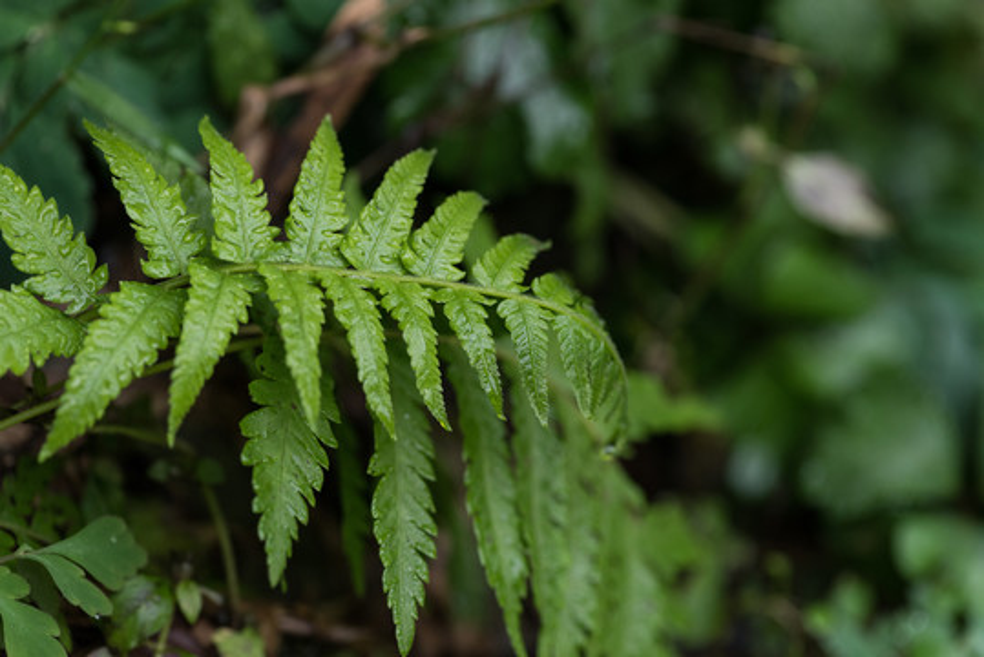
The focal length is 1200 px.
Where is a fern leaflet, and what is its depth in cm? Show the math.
Position in the image: (541, 508)
Endpoints: (523, 395), (548, 654)
Size in pixels = sqrt((548 - 523)^2 + (654 - 395)^2) = 260 px
True size ≈ 5.1 cm
Depth = focal length * true size / size in pixels = 1200 * 5.1 / 260 = 23.5 cm
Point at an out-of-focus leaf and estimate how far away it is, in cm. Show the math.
Position in the image: (884, 451)
Endpoints: (804, 491), (950, 418)
Size in pixels = sqrt((950 - 804)^2 + (491 - 418)^2) = 163 px
True size ≈ 5.9 cm
Depth = focal length * true size / size in pixels = 1200 * 5.9 / 163 = 43.4 cm
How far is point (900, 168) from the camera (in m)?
0.489
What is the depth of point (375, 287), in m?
0.204
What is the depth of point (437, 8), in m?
0.354
